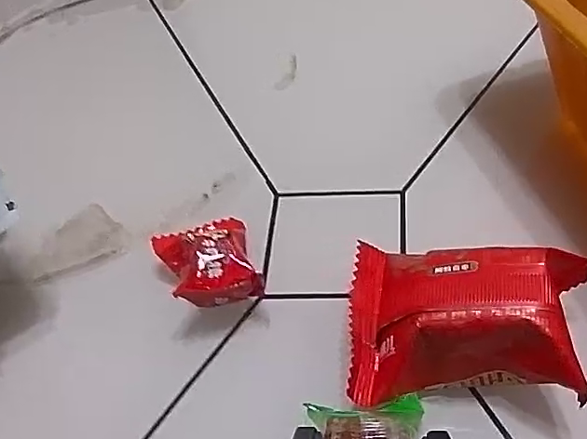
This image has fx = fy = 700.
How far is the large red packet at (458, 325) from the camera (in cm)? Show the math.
True size ≈ 5.8 cm
Opposite edges: (350, 324), (568, 328)
Size in the image = √((568 − 350)² + (328 − 324)²) = 218 px
Distance = focal length × true size ÷ size in the image = 700 × 5.8 ÷ 218 = 18.6 cm
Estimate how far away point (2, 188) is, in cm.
18.6
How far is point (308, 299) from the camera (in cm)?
21.8
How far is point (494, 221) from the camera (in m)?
0.234
